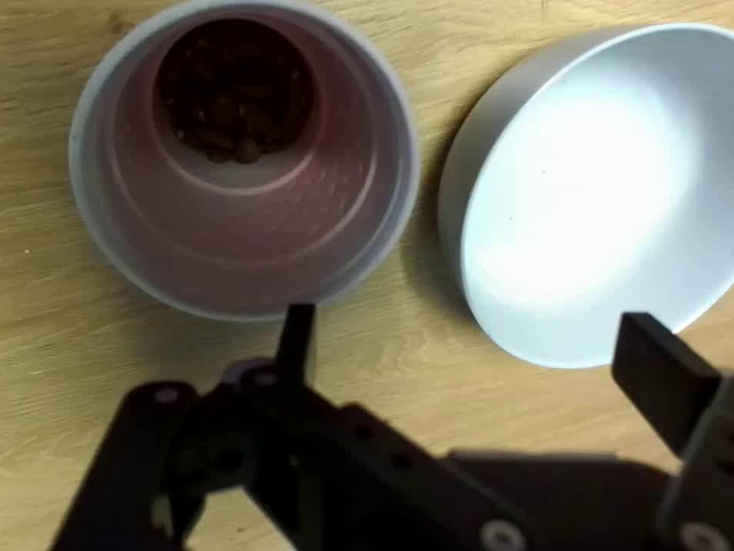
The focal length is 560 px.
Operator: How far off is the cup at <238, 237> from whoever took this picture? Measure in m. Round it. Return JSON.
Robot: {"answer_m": 0.21}
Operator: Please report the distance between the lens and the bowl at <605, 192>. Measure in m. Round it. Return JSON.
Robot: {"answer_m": 0.34}
